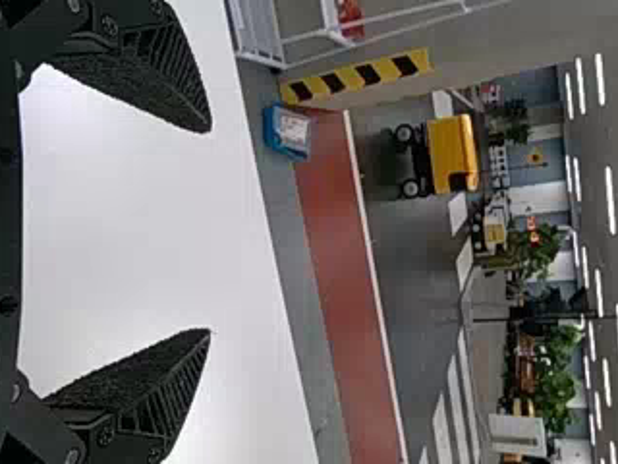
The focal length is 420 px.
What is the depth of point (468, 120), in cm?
394.4
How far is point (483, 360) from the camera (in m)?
7.943
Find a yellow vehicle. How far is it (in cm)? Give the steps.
Pixel: (439, 140)
Edges: (432, 120), (441, 191)
Span in the image = √((441 - 432)² + (191 - 120)²) = 72 px
Actual span ≈ 68.1 cm
Distance from the camera = focal length × actual span / span in the image = 420 × 68.1 / 72 = 397.2 cm
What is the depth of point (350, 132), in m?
3.108
